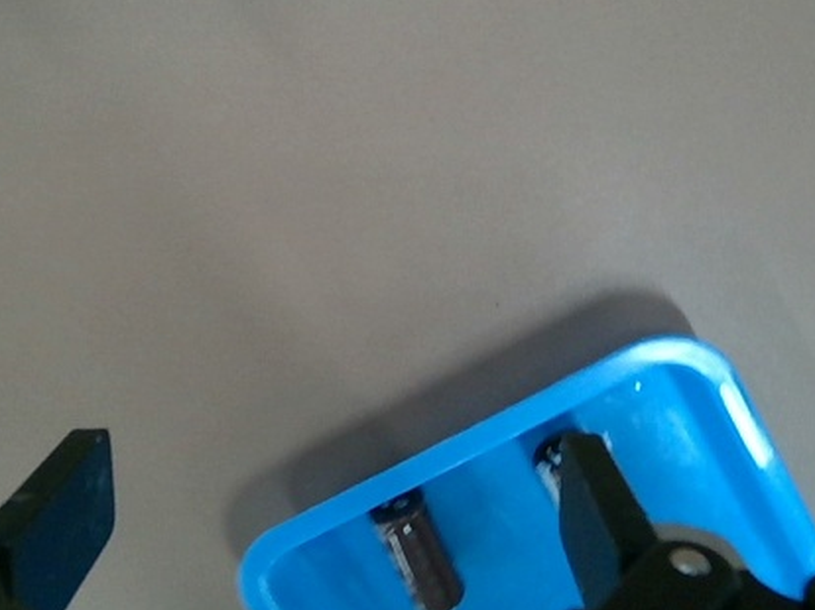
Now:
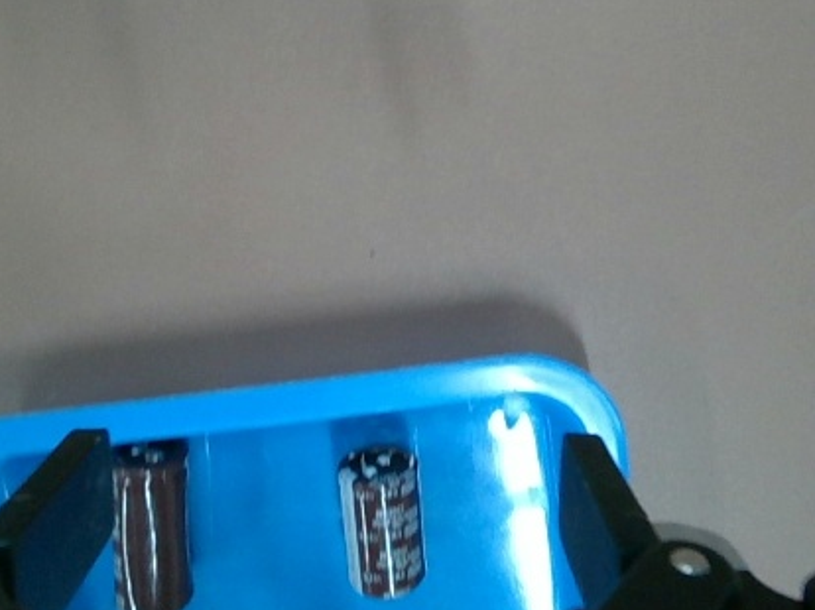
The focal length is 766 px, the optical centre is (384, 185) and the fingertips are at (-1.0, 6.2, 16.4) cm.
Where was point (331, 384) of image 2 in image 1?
[508, 413]
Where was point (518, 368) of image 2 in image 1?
[642, 353]
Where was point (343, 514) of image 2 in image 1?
[552, 497]
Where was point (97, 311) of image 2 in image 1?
[317, 418]
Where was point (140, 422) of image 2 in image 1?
[386, 488]
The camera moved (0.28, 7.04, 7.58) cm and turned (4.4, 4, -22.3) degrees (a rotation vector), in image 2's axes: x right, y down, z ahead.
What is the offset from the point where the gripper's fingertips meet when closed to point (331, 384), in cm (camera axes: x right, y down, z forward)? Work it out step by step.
Match in image 1: (508, 413)
Lens distortion: small
Corrected for the turn = (508, 413) rotated by (-4.4, -4, 22.3) degrees = (349, 497)
Shift in y = 497 − 384 = 113 px
Pixels from centre = 497 − 185 = 312 px
Depth = (focal length × move down − pixels from centre × move ahead) / shift = (766 × 7.04 − 312 × 7.58) / 113 = (5392.64 − 2364.96) / 113 = 3027.68 / 113 = 26.8 cm
Right of the camera = (x − centre x) × depth / focal length = (331 − 384) × 26.8 / 766 = -1.9 cm
Down from the camera = (y − centre y) × depth / focal length = (384 − 185) × 26.8 / 766 = 7.0 cm
From the fingertips = (right, down, depth) − fingertips = (-1.9, 7.0, 26.8) − (-1.0, 6.2, 16.4) = (-0.9, 0.8, 10.4) cm
If I closed now, would that point be between the fingertips? no
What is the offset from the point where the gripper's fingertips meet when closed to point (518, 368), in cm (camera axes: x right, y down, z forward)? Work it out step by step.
Match in image 1: (642, 353)
Lens distortion: small
Corrected for the turn = (642, 353) rotated by (-4.4, -4, 22.3) degrees = (496, 487)
Shift in y = 487 − 368 = 119 px
Pixels from centre = 487 − 185 = 302 px
Depth = (focal length × move down − pixels from centre × move ahead) / shift = (766 × 7.04 − 302 × 7.58) / 119 = (5392.64 − 2289.16) / 119 = 3103.48 / 119 = 26.1 cm
Right of the camera = (x − centre x) × depth / focal length = (518 − 384) × 26.1 / 766 = 4.6 cm
Down from the camera = (y − centre y) × depth / focal length = (368 − 185) × 26.1 / 766 = 6.2 cm
From the fingertips = (right, down, depth) − fingertips = (4.6, 6.2, 26.1) − (-1.0, 6.2, 16.4) = (5.6, 0.0, 9.7) cm
If I closed now, would that point be between the fingertips? no
